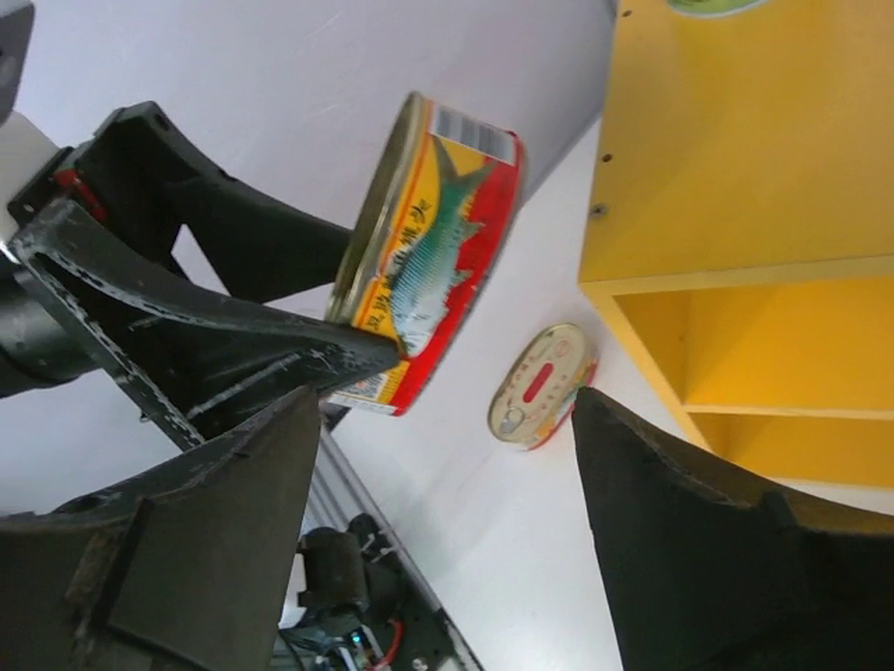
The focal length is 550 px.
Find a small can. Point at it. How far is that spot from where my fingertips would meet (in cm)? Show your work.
Where the fingertips would meet: pixel (444, 397), depth: about 14.9 cm
Small can: pixel (439, 208), depth: about 18.3 cm
Forward = object depth - fingertip depth = 18.3 - 14.9 = 3.4 cm
Right of the fingertips: about -0.2 cm
Down from the fingertips: about -5.9 cm
Total distance = sqrt(forward^2 + right^2 + down^2) = sqrt(3.4^2 + (-0.2)^2 + (-5.9)^2) = 6.8 cm
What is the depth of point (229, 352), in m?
0.20
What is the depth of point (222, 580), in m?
0.09
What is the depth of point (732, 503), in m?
0.07
